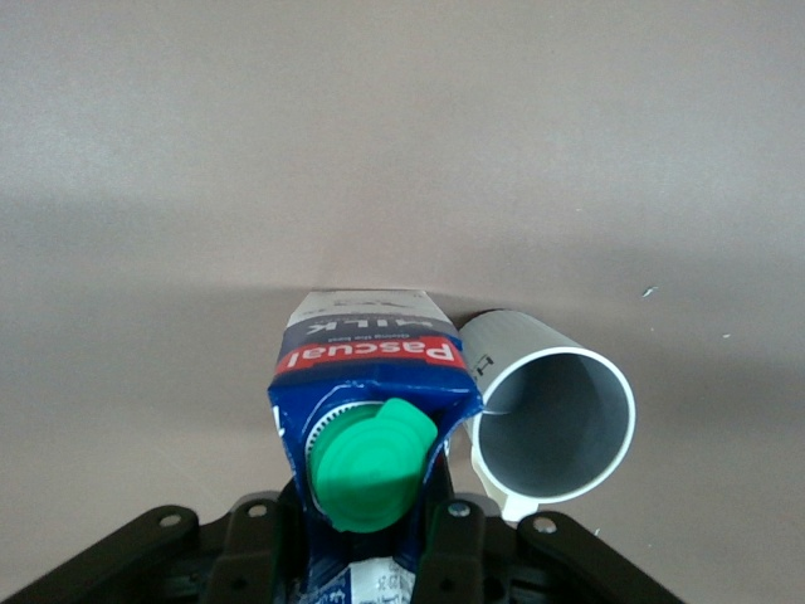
width across the green cap (cm)	2.9
distance the milk at (365, 378) to the green cap at (372, 466) (cm)	2.3
depth reading for the green cap (cm)	12.1
